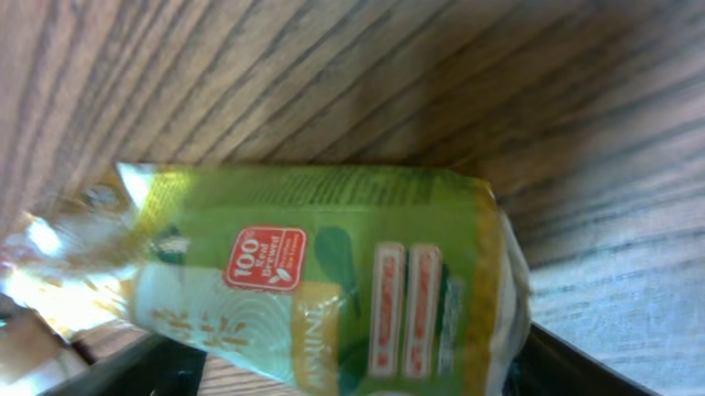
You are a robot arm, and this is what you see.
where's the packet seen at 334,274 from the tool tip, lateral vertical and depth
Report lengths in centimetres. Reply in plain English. You'd move 0.2 centimetres left, 3.0 centimetres up and 1.7 centimetres back.
